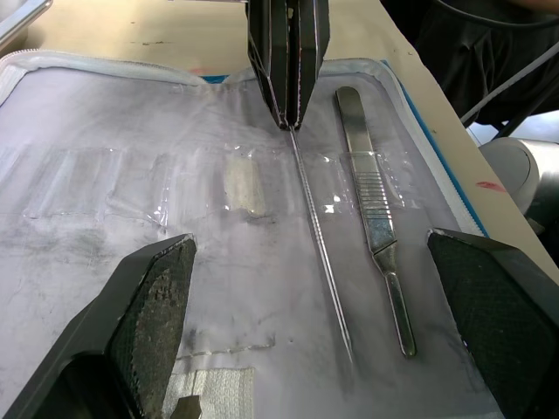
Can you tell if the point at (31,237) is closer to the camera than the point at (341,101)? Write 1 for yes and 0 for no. 1
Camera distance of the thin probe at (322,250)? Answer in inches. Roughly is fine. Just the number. 4
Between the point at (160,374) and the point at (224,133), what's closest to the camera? point at (160,374)
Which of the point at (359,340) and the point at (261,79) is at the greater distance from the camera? point at (261,79)
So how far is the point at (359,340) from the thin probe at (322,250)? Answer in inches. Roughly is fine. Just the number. 1
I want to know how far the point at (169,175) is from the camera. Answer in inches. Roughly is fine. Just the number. 5
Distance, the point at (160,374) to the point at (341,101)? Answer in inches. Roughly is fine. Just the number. 5
